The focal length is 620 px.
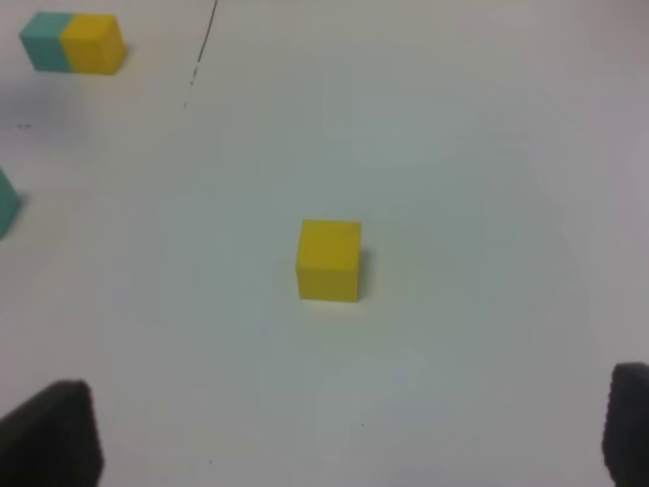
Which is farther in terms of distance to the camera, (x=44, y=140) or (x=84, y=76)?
(x=84, y=76)

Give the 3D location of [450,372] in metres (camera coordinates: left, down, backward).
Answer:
(-0.077, 0.080, -0.385)

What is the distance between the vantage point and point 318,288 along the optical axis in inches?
16.08

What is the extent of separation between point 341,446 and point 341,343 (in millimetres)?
67

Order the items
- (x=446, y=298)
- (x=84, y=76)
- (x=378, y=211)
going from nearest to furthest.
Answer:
1. (x=446, y=298)
2. (x=378, y=211)
3. (x=84, y=76)

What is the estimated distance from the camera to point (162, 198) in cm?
48.4

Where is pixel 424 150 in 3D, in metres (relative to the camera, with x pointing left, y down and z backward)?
(-0.081, -0.078, -0.513)

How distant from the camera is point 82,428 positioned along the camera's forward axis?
0.113 metres

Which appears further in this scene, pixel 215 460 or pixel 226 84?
pixel 226 84

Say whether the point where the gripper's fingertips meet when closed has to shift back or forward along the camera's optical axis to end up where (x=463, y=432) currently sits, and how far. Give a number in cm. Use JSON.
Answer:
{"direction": "forward", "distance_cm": 24.1}

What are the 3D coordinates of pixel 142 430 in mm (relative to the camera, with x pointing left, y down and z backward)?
(108, 109, -365)

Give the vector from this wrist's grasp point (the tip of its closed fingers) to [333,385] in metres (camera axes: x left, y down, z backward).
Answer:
(-0.001, 0.057, -0.261)

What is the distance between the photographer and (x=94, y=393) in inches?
15.01

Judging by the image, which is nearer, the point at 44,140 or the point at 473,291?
the point at 473,291

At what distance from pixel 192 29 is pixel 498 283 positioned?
1.338 feet

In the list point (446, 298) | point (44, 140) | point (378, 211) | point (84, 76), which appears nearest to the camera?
point (446, 298)

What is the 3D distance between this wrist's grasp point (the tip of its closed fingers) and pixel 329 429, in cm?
25.6

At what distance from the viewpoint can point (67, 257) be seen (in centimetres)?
44.8

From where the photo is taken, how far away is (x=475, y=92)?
0.559 metres

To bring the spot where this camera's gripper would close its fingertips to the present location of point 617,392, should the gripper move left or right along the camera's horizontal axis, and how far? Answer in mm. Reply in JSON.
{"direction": "right", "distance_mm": 51}

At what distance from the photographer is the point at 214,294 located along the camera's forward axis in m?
0.426

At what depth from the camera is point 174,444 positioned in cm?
36.0

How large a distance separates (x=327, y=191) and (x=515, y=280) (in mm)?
157

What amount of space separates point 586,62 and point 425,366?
0.365 metres

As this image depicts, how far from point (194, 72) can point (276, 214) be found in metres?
0.201

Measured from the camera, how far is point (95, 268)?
44.2cm

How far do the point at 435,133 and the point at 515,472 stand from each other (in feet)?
0.934
